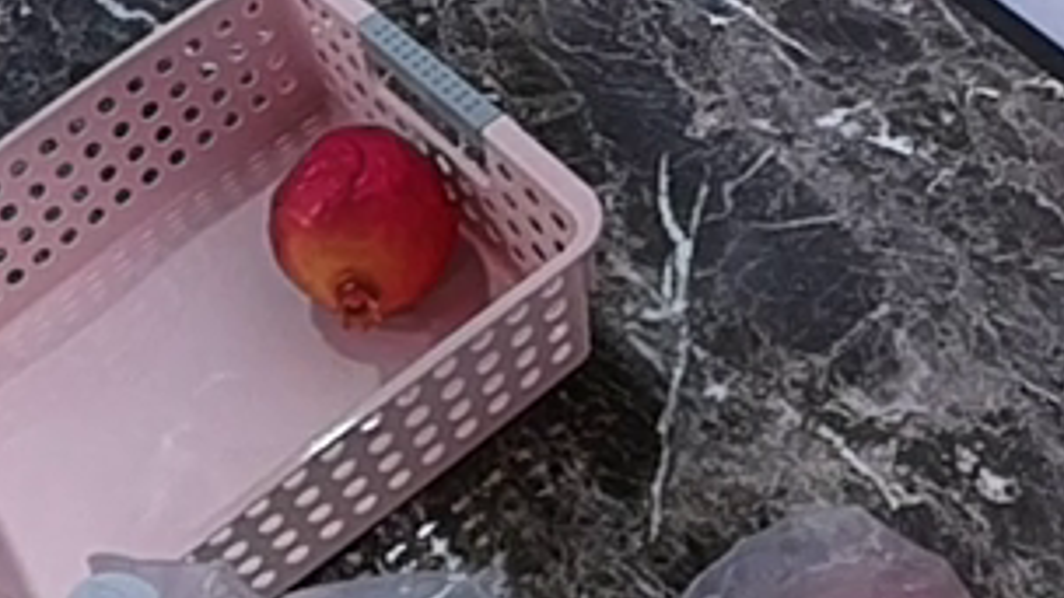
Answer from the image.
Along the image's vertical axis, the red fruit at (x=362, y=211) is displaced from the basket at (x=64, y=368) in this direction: up.
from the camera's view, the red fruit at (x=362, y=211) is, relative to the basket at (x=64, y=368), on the right.
